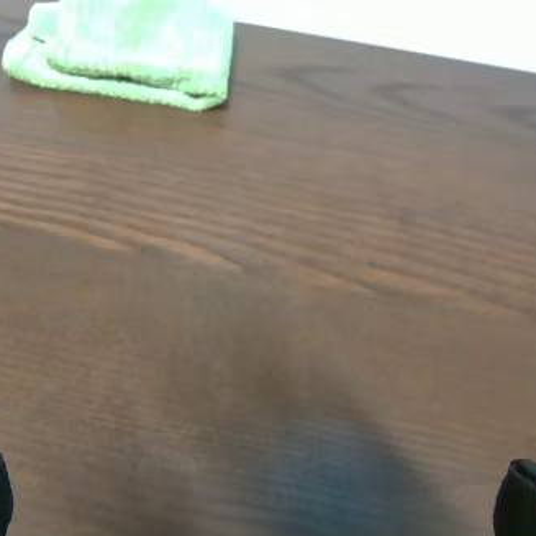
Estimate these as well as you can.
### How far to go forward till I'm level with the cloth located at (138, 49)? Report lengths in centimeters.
37.5 centimeters.

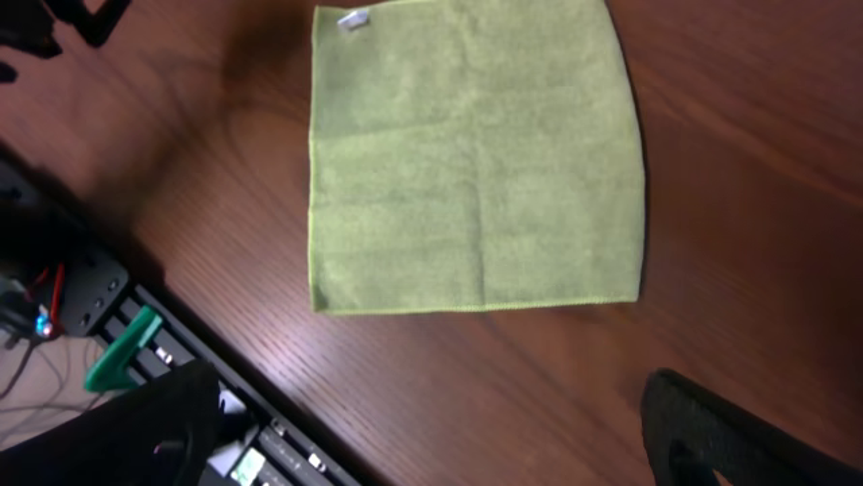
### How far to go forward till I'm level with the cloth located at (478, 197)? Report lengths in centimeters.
28.6 centimeters.

